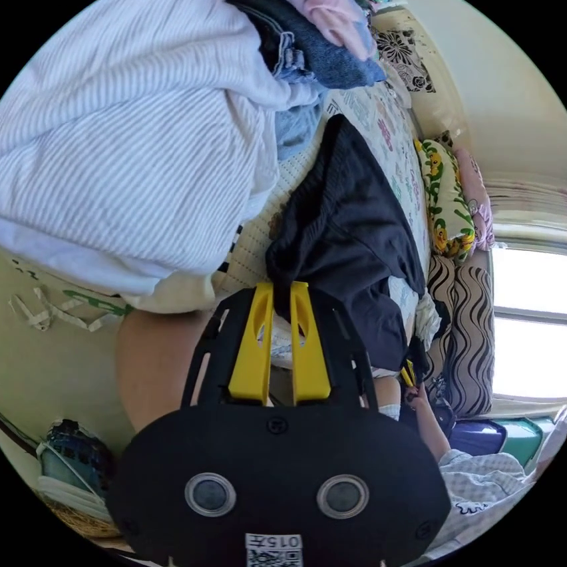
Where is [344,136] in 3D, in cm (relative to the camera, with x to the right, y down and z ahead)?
(9.7, -23.3, 23.0)

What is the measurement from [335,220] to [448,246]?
4.504ft

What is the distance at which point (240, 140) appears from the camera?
7.1 centimetres

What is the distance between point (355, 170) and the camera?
0.883ft

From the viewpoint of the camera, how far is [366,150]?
273 mm

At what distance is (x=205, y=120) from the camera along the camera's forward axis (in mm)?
52

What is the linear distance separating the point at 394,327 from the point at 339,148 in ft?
1.50

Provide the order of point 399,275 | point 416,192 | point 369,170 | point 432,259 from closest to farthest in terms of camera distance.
point 369,170, point 399,275, point 416,192, point 432,259

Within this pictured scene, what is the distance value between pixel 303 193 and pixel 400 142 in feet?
2.50

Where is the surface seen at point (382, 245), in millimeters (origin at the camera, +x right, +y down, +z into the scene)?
(194, -73, 331)

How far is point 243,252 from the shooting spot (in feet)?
0.52

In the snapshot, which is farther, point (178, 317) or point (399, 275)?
point (399, 275)

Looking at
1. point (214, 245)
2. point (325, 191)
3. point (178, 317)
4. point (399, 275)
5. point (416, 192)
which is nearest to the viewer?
point (214, 245)

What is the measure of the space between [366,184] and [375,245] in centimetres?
11.8

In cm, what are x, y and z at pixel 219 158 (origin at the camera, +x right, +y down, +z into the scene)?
(-2.6, -5.1, 6.3)

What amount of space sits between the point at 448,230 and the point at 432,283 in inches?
14.27

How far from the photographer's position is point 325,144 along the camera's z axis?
22.7 centimetres

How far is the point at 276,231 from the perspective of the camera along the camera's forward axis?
0.19 metres

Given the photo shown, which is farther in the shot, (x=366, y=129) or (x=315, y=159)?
(x=366, y=129)

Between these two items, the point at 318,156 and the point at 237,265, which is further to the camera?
the point at 318,156

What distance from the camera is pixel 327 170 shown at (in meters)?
0.22

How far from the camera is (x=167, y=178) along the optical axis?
50mm

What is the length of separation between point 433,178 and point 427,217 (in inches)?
11.52
